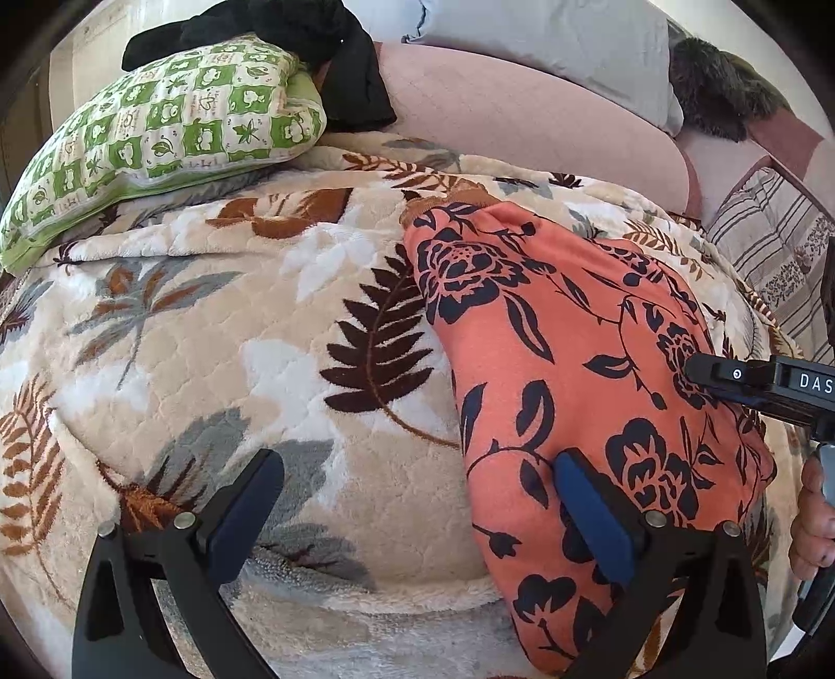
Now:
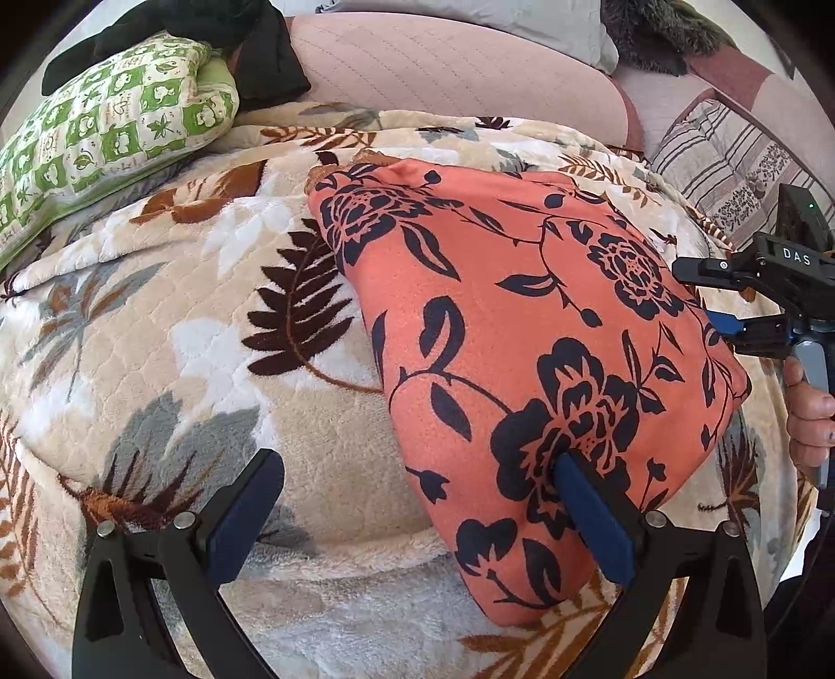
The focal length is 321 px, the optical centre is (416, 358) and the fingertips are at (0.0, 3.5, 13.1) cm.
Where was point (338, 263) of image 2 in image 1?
[428, 313]
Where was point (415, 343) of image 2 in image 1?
[512, 421]
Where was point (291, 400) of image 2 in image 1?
[367, 440]
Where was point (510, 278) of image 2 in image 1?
[595, 358]
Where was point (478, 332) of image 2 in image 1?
[564, 415]
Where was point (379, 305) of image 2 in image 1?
[478, 375]
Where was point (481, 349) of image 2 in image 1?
[567, 429]
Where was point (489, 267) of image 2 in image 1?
[578, 347]
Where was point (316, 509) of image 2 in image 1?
[377, 546]
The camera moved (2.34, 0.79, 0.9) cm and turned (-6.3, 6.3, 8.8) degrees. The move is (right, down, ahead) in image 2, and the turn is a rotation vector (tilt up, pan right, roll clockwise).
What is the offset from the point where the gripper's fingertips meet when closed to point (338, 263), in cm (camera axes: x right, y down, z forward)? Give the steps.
In image 1: (428, 313)
Lens distortion: too large to triangulate
Depth ~ 16.0 cm
Right of the camera ~ -4.1 cm
Down from the camera ~ -5.0 cm
Offset = (right, down, depth) - fingertips = (-4.1, -5.0, 16.0) - (0.0, 3.5, 13.1) = (-4.1, -8.5, 2.9) cm
Between the fingers? no
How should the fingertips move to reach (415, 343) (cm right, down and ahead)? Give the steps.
In image 1: (512, 421)
Lens distortion: small
Corrected for the turn = (512, 421) rotated by (6.3, -6.3, -8.8) degrees = (479, 372)
Parallax in x = 479 - 415 = 64 px
Pixels from centre = 479 - 416 = 63 px
Depth = (focal length * move right - pixels from centre * move ahead) / parallax = (321 * 2.34 - 63 * 0.9) / 64 = (751.14 - 56.7) / 64 = 694.44 / 64 = 10.9 cm
Right of the camera = (x - centre x) * depth / focal length = (415 - 416) * 10.9 / 321 = 0.0 cm
Down from the camera = (y - centre y) * depth / focal length = (343 - 358) * 10.9 / 321 = -0.5 cm
Offset = (right, down, depth) - fingertips = (0.0, -0.5, 10.9) - (0.0, 3.5, 13.1) = (0.0, -4.0, -2.2) cm
Between the fingers? no
